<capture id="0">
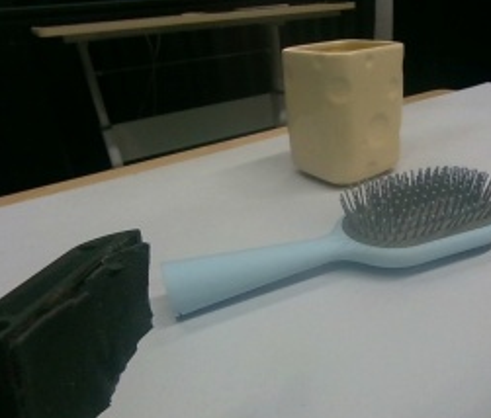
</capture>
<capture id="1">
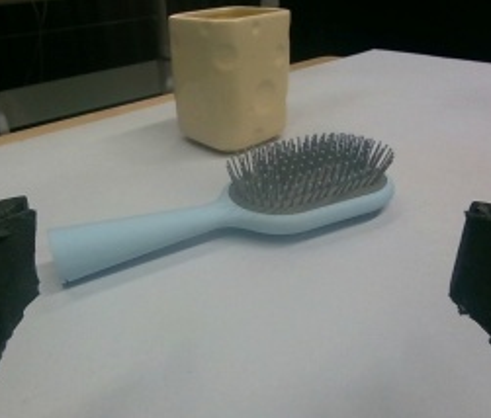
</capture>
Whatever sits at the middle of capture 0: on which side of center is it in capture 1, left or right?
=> Left.
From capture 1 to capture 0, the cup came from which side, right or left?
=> Left.
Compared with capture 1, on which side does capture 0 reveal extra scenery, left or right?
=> Left.
